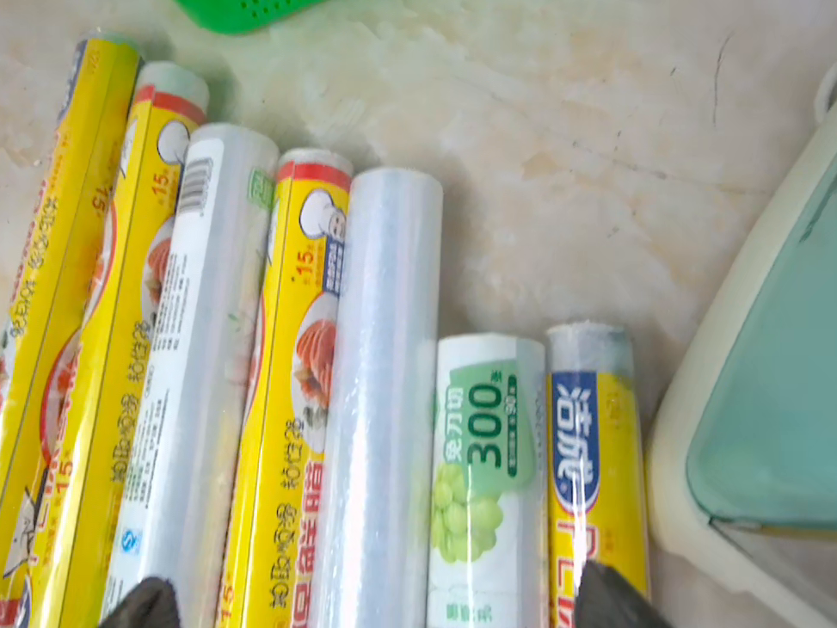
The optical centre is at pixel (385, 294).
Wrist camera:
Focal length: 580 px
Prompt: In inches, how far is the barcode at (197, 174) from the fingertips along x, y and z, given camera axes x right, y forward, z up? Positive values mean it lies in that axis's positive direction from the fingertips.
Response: (-3.5, 7.7, 3.8)

